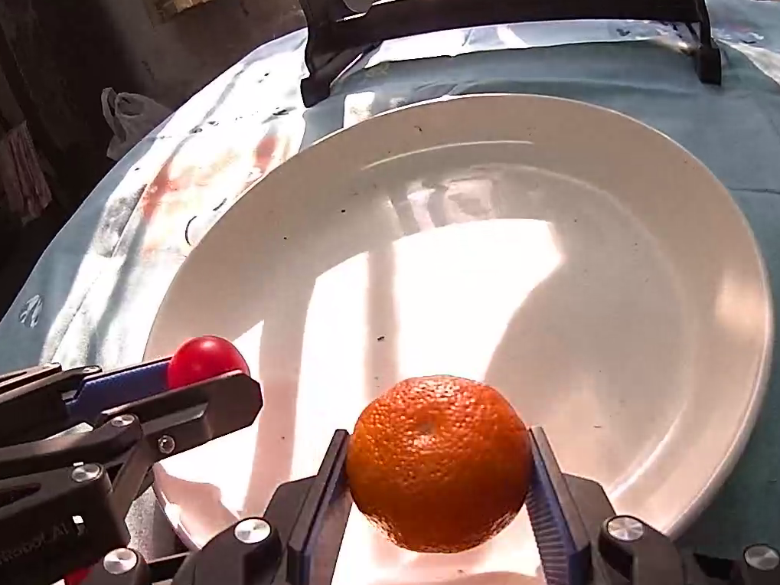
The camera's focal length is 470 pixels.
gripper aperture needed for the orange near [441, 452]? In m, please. I'd estimate 0.043 metres.
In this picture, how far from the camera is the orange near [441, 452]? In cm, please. That's 10.0 centimetres.
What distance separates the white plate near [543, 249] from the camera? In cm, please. Close to 20.0 centimetres.
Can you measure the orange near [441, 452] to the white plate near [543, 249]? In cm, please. Close to 12.5 centimetres.
